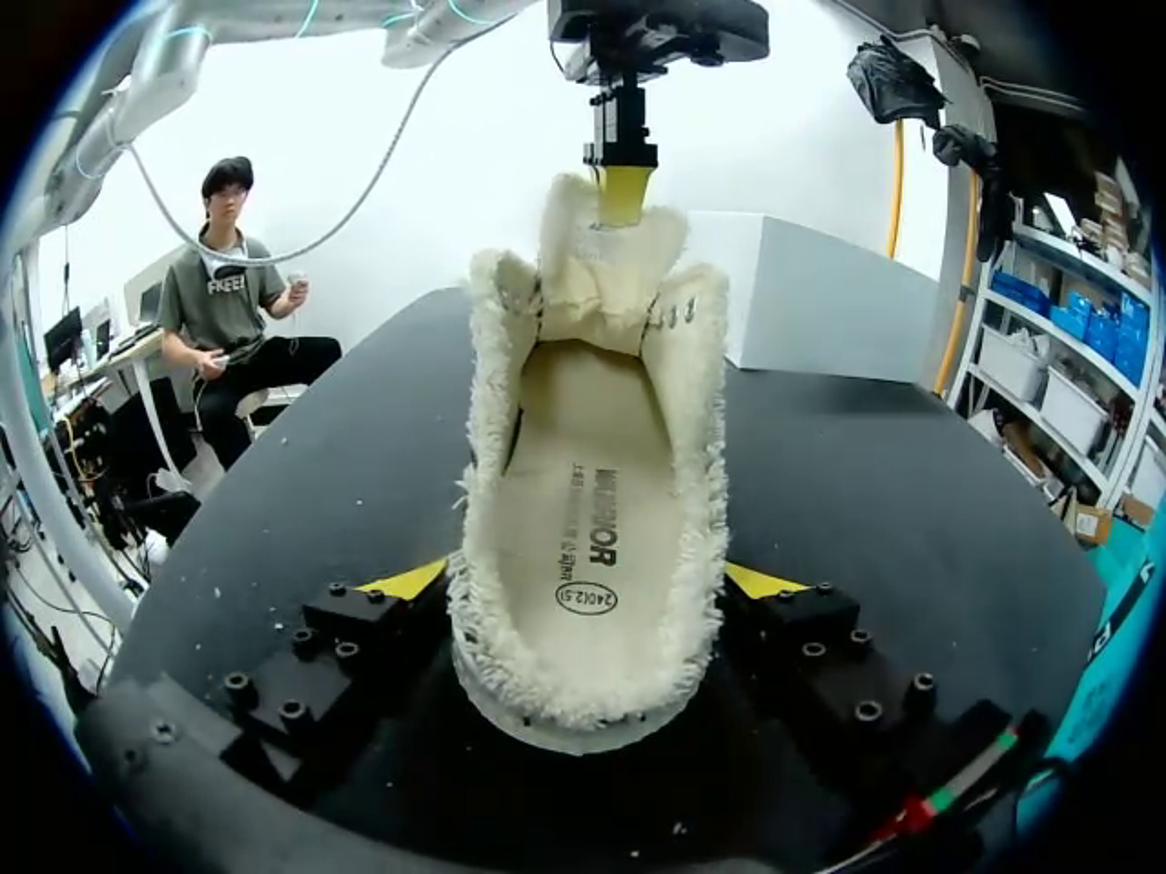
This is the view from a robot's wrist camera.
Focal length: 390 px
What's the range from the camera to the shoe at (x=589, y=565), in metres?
The depth is 0.110m.
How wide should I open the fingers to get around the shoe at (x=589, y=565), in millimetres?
Looks like 64mm.
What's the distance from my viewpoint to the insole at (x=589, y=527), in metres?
The insole at (x=589, y=527) sits about 0.123m away.
